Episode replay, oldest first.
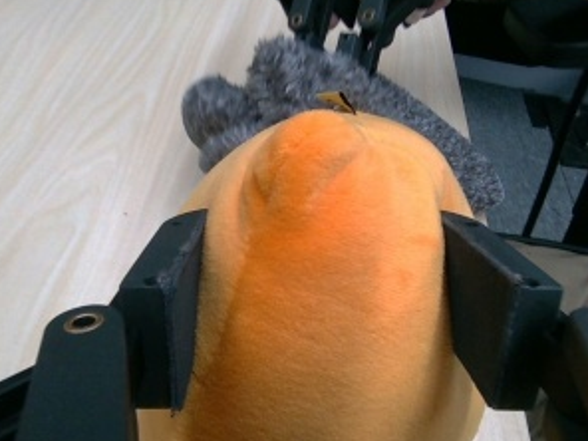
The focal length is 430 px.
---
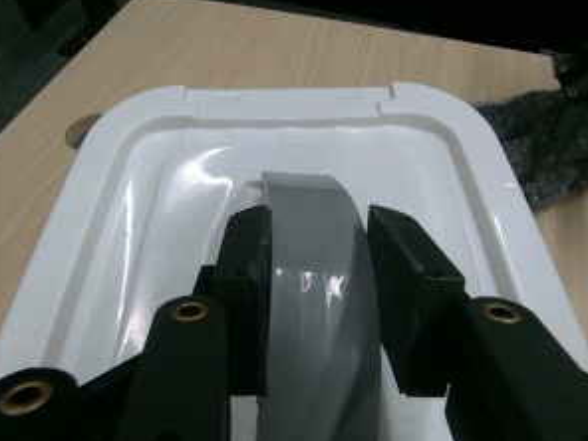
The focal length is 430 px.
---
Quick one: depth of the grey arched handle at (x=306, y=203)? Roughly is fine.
Around 11 cm.

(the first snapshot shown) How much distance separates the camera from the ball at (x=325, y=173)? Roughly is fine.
Around 9 cm.

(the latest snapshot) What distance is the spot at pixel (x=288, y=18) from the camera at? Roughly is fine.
Around 51 cm.

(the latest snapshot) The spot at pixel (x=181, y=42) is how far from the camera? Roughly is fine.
Around 48 cm.

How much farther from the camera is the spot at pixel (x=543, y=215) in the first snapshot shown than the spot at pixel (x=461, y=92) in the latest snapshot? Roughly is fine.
69 cm.

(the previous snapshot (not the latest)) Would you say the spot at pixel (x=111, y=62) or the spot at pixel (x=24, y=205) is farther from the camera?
The spot at pixel (x=111, y=62).

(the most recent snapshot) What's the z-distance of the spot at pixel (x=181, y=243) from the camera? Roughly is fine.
Around 16 cm.

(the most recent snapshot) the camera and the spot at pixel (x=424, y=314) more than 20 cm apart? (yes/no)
No.

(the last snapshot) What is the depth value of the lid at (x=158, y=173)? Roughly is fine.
Around 17 cm.

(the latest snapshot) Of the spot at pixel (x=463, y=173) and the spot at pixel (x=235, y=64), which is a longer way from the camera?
The spot at pixel (x=235, y=64).

